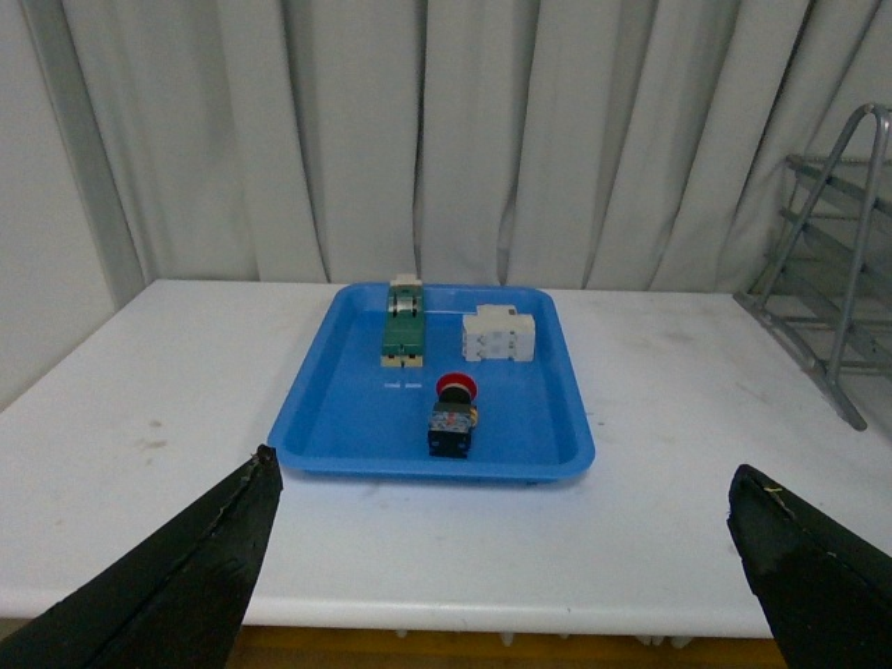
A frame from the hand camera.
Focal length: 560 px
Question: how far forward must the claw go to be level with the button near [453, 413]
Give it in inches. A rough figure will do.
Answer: To be level with the button near [453, 413], the gripper must still advance 12 in.

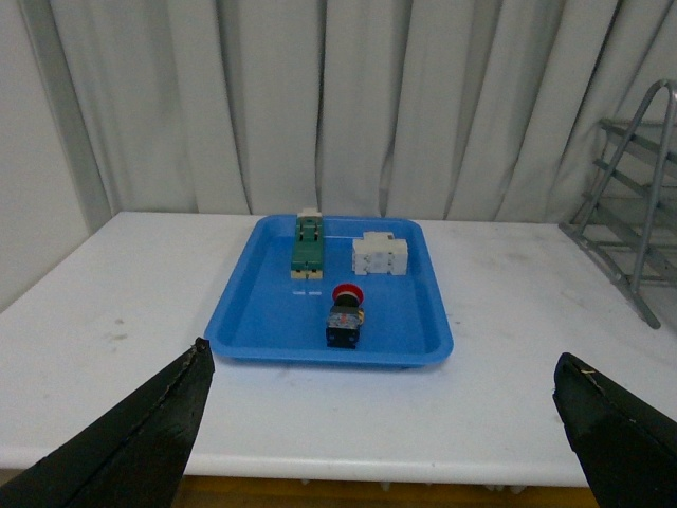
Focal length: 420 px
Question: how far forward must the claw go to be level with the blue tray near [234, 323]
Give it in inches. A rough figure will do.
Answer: To be level with the blue tray near [234, 323], the gripper must still advance 12 in.

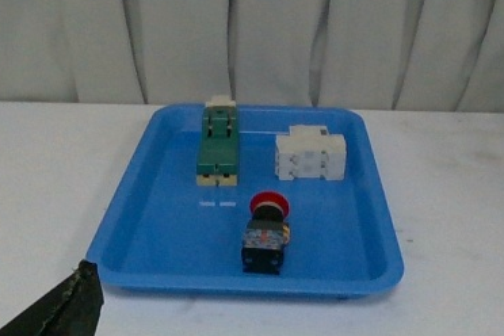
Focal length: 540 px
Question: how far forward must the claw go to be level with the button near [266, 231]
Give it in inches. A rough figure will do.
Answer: To be level with the button near [266, 231], the gripper must still advance 12 in.

